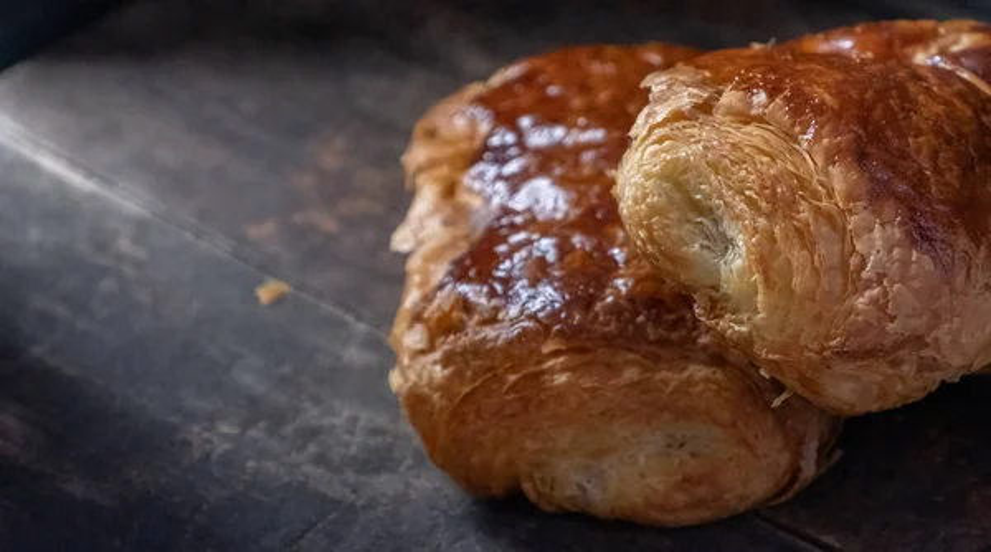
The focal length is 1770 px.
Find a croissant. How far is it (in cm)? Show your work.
Position in the image: (572, 316)
Opposite edges: (453, 98), (681, 524)
Apparent size = √((681 − 453)² + (524 − 98)²) = 483 px
Actual size ≈ 9.5 cm
Distance from the camera = focal length × actual size / apparent size = 1770 × 9.5 / 483 = 34.8 cm
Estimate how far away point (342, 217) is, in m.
0.43
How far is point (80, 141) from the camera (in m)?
0.46
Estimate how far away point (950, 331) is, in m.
0.30
